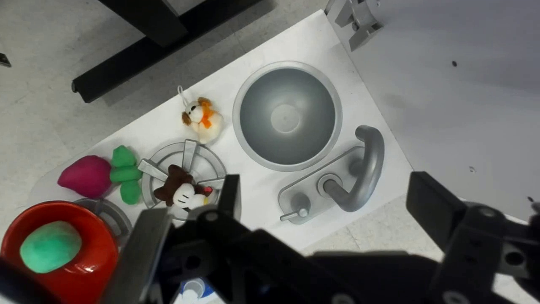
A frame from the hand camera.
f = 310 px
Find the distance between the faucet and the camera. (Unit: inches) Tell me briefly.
Maybe 14 inches.
